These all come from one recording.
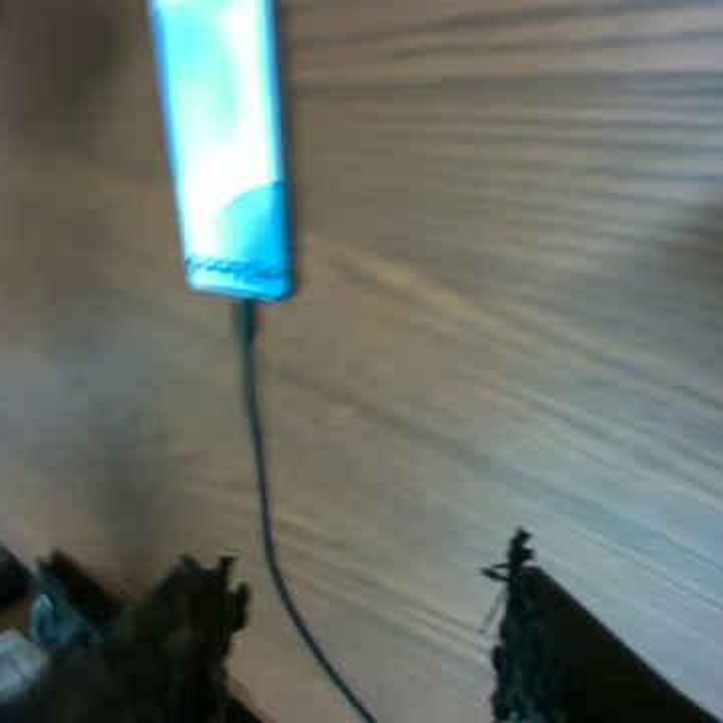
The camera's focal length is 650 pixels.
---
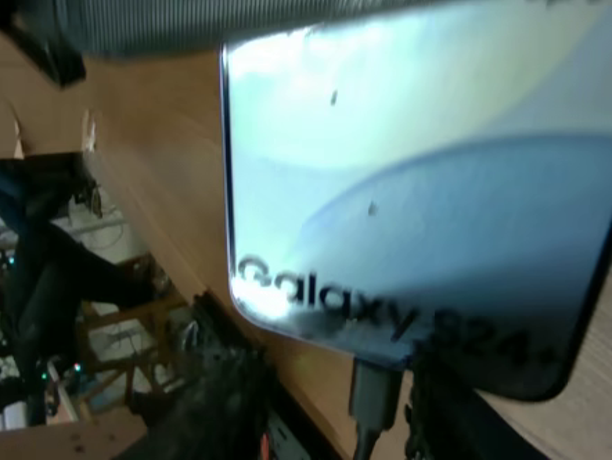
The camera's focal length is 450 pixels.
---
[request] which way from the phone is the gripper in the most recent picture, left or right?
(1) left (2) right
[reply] 1
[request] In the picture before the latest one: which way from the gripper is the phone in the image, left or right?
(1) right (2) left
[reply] 2
